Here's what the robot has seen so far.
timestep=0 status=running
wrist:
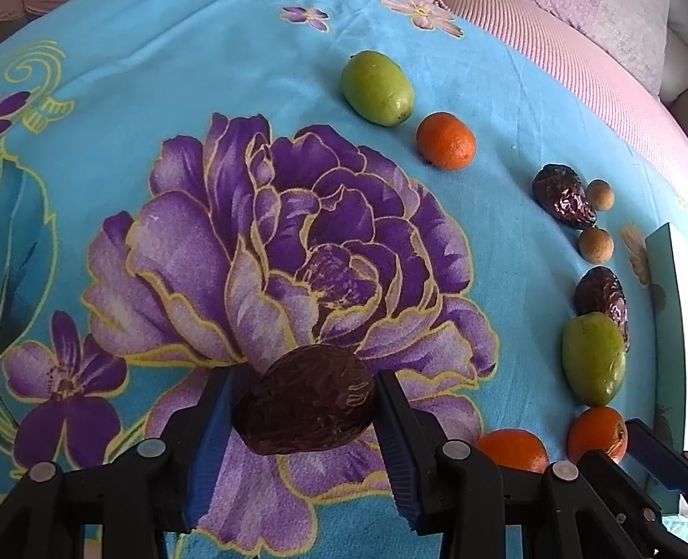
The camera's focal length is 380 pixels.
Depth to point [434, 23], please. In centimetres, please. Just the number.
29.9
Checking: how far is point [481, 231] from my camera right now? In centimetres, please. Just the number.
18.8
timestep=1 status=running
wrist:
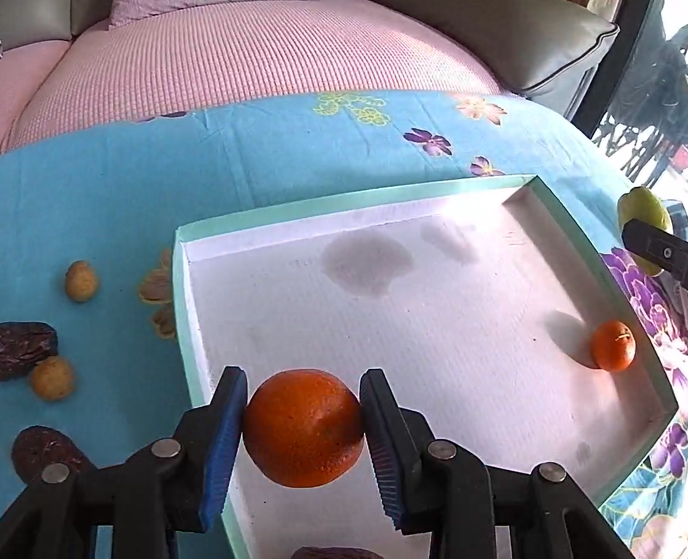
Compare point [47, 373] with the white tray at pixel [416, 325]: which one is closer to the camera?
point [47, 373]
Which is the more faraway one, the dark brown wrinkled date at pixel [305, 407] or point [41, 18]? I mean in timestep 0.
point [41, 18]
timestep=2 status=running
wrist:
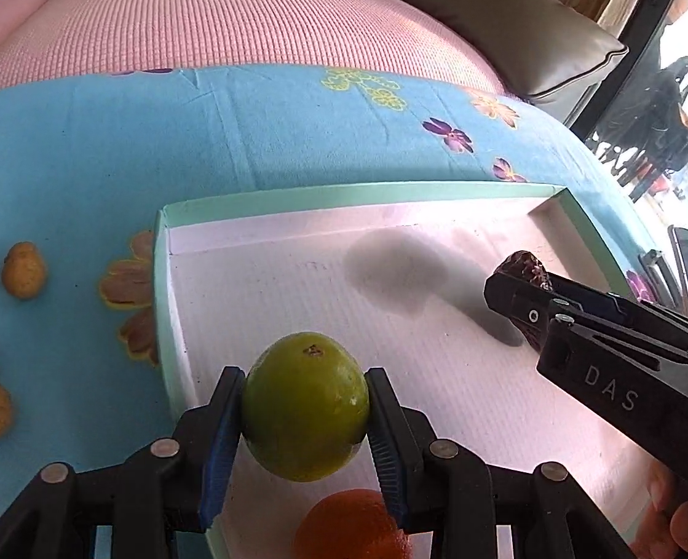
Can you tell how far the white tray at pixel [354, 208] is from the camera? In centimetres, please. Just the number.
18.0
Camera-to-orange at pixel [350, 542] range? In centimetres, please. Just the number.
8.9
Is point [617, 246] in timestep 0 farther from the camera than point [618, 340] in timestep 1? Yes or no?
yes
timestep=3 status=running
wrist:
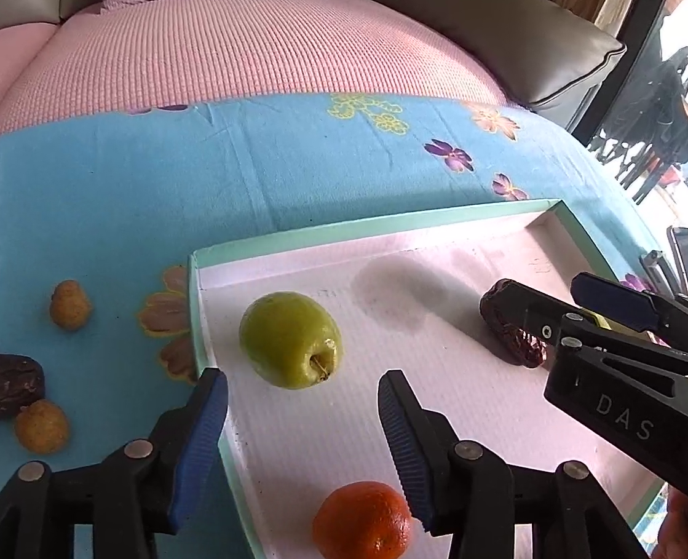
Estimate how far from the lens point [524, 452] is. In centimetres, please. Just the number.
17.5
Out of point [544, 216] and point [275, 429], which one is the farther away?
point [544, 216]
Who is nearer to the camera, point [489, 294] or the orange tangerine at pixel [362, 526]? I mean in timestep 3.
orange tangerine at pixel [362, 526]
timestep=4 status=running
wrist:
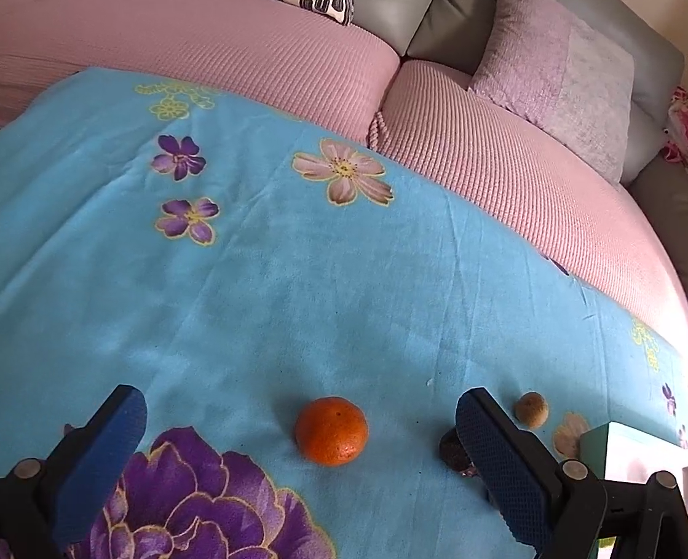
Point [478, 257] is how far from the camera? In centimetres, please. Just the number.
30.9
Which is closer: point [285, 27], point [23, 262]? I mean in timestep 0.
point [23, 262]
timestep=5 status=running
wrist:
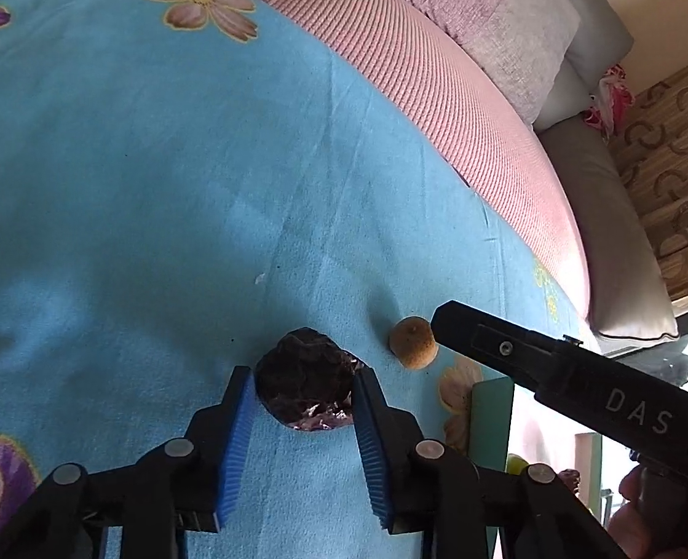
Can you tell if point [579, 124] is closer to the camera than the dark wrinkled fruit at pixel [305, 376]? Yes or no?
no
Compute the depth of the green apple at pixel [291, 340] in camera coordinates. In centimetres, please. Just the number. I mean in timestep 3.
13.5
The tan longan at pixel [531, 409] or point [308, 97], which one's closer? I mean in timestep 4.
tan longan at pixel [531, 409]
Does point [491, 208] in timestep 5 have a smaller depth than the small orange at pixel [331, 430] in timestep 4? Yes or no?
no
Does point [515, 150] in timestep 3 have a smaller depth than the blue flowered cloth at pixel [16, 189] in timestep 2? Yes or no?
no
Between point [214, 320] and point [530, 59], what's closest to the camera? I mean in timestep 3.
point [214, 320]
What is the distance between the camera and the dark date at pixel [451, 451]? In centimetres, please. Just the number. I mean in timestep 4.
18.7
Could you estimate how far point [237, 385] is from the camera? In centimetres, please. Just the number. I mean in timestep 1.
10.2
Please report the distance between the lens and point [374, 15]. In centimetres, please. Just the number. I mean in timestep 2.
42.2
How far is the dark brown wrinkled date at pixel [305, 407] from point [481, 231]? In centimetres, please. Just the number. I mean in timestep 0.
13.4
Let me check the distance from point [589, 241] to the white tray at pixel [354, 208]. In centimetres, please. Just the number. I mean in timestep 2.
19.8
